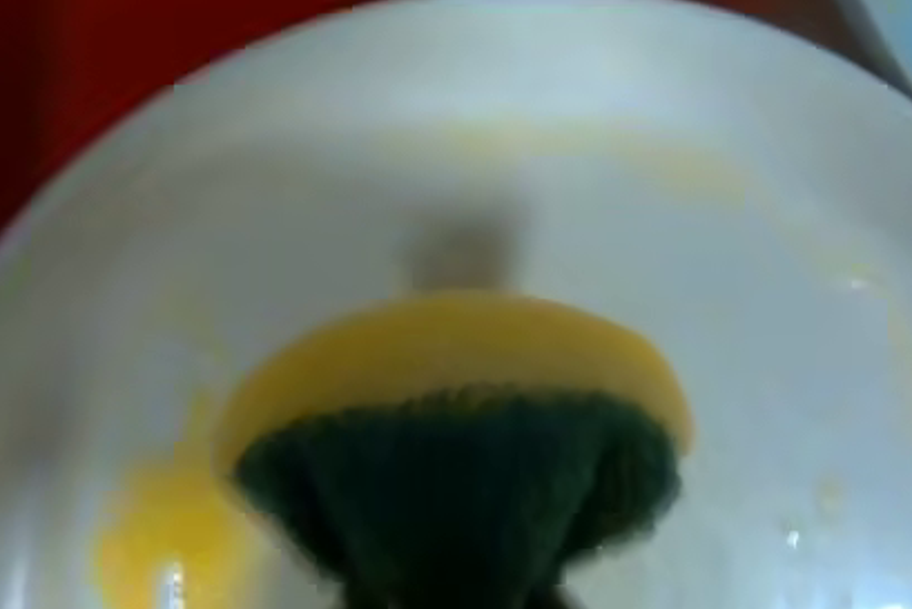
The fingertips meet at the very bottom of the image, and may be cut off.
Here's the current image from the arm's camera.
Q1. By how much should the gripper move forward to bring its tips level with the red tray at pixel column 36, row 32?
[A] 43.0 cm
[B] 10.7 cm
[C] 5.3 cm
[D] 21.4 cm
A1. C

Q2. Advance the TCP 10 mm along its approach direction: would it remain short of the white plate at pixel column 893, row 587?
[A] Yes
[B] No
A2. A

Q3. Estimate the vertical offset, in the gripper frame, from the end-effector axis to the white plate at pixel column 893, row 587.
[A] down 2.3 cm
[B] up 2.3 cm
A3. A

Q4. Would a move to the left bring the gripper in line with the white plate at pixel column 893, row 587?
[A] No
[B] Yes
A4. A

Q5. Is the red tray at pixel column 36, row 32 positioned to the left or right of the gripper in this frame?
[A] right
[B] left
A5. B

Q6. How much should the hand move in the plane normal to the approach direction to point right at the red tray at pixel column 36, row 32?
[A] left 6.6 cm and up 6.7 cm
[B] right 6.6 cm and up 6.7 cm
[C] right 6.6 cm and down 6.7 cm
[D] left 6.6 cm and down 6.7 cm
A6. A

